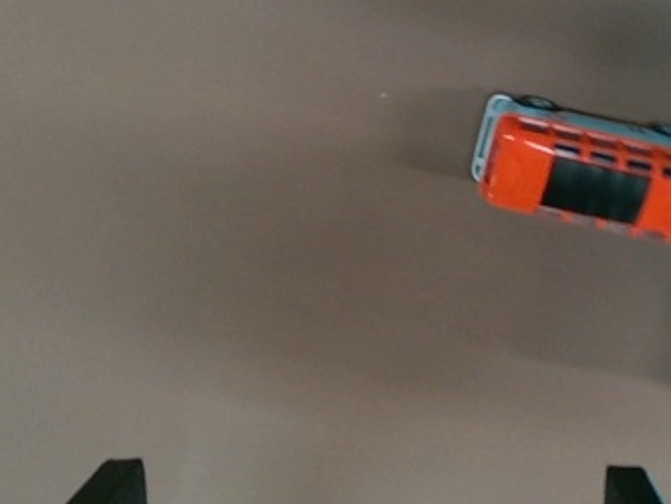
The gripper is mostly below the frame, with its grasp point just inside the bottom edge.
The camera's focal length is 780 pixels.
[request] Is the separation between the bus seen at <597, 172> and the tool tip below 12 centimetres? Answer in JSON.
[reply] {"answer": false}
